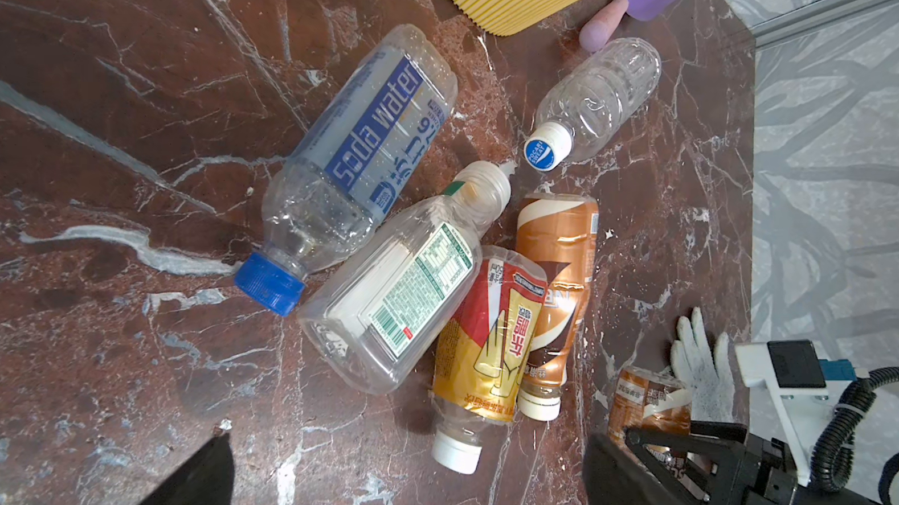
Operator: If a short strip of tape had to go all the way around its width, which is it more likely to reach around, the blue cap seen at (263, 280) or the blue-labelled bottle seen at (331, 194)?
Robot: the blue cap
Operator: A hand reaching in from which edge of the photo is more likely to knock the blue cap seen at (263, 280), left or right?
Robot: left
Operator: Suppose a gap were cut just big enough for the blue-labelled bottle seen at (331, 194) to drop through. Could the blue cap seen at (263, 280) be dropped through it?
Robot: yes
